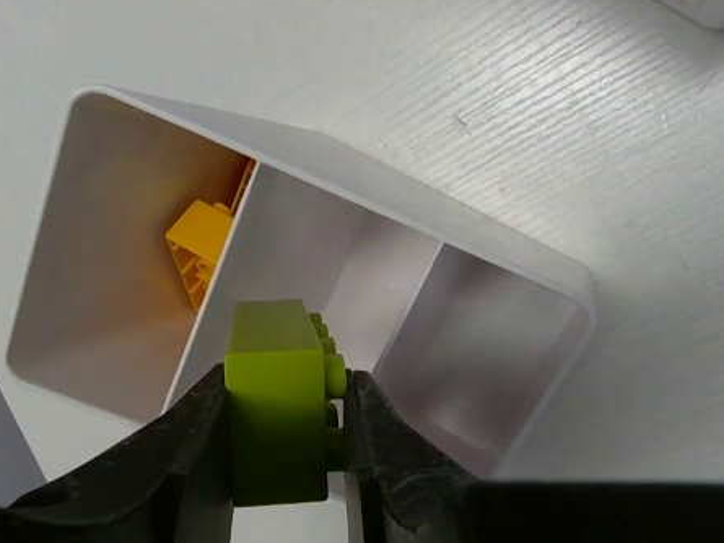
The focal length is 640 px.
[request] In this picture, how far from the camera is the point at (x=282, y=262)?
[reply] Estimated at 220 millimetres.
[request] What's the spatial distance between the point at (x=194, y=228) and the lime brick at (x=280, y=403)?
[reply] roughly 118 millimetres
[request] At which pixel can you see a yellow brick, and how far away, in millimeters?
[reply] (x=199, y=241), 222 millimetres
